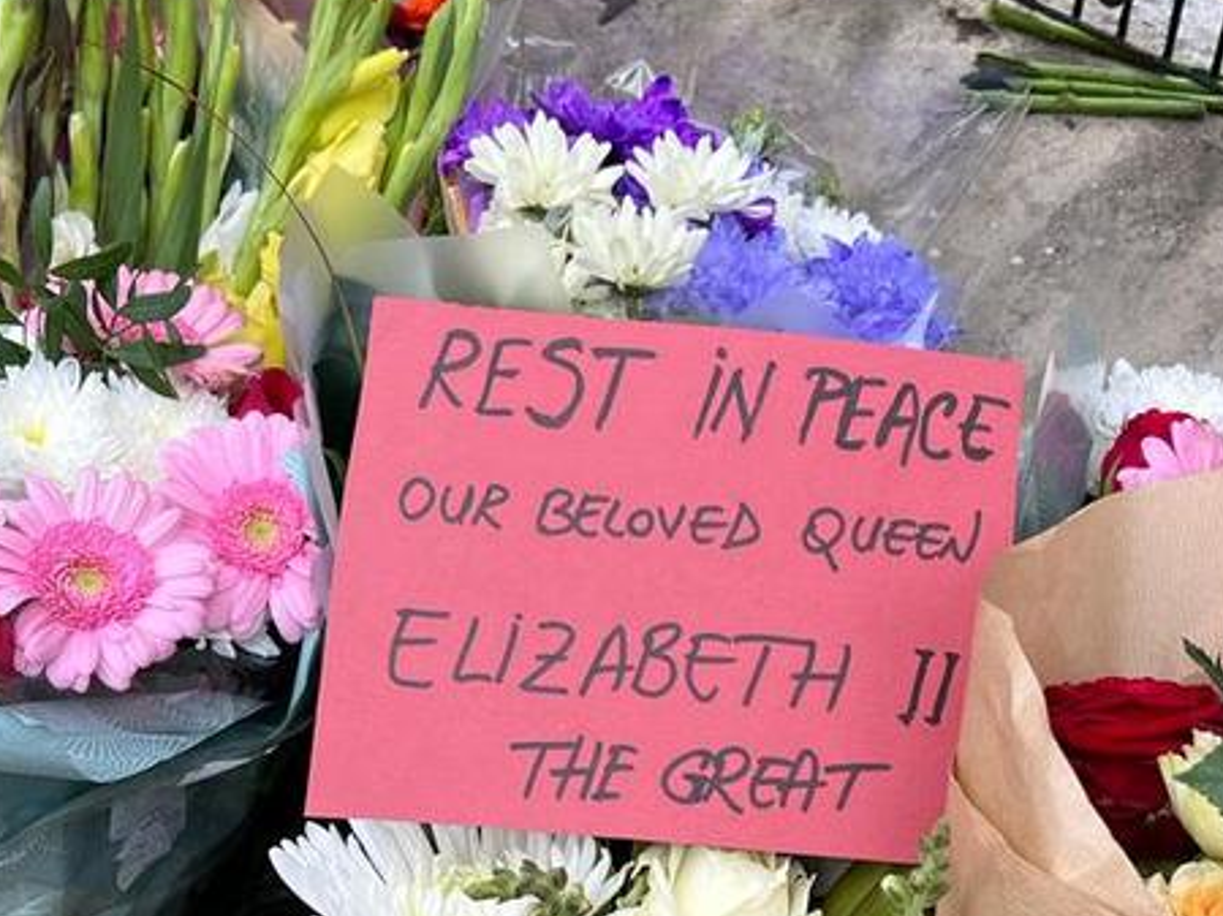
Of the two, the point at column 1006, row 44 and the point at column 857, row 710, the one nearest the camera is the point at column 857, row 710.
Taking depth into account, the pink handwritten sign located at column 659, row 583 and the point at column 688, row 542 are 18 millimetres apart.
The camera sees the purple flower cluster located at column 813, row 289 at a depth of 1134 millimetres.
